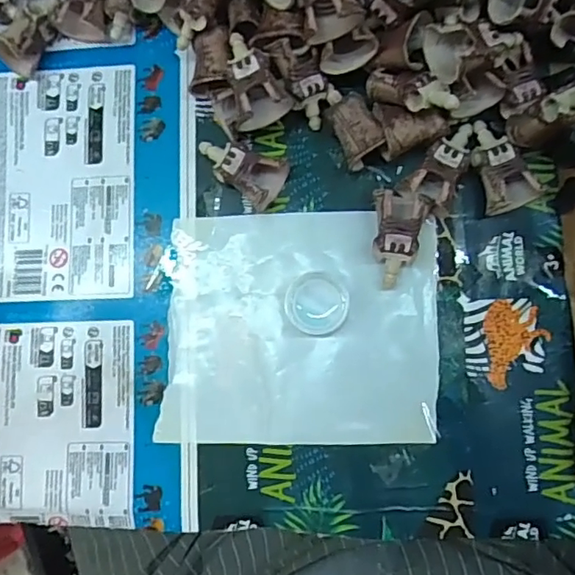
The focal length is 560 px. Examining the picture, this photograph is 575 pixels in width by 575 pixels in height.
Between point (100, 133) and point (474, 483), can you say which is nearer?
point (474, 483)

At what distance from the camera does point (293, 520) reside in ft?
0.959

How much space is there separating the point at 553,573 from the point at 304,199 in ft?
0.921

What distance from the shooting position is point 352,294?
11.64 inches

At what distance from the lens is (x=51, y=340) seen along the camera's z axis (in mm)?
312

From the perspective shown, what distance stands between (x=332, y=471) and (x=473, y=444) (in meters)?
0.073

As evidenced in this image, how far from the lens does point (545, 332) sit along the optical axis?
0.952 ft

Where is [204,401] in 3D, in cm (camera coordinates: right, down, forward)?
(-4.5, 6.1, 30.2)

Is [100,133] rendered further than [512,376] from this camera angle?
Yes

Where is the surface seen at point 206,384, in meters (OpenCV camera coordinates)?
(-0.044, 0.052, 0.303)

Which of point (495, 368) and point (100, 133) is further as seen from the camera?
point (100, 133)

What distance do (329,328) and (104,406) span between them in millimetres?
131

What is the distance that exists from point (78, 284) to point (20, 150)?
87mm

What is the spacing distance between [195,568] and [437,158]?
318mm

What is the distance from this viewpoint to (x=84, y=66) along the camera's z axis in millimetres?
328

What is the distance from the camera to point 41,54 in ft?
1.061

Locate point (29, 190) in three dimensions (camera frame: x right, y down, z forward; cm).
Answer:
(-14.9, -5.6, 32.5)

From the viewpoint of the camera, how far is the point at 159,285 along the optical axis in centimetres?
31.1

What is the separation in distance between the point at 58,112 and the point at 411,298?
226 mm

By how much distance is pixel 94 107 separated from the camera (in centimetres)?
32.4

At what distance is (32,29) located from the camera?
0.310 meters
